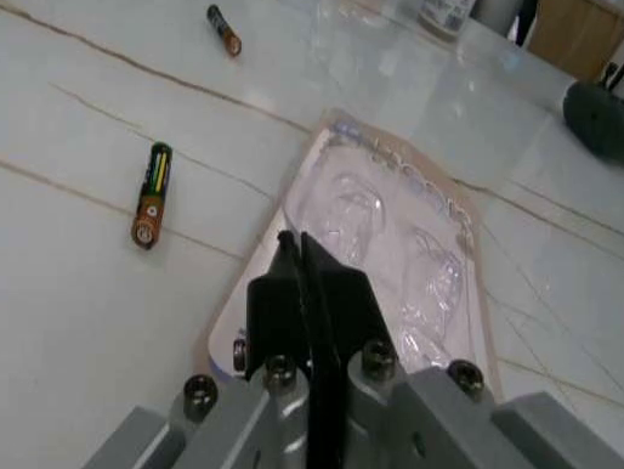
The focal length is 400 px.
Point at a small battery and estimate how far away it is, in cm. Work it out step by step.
Pixel: (146, 229)
Edge pixels: (142, 246), (165, 144)
Span in pixels = √((165 − 142)² + (246 − 144)²) = 105 px
Physical span ≈ 4.0 cm
Distance = focal length × physical span ÷ span in pixels = 400 × 4.0 ÷ 105 = 15.2 cm
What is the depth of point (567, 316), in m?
0.22
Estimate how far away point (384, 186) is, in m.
0.23
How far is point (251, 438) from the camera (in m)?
0.07
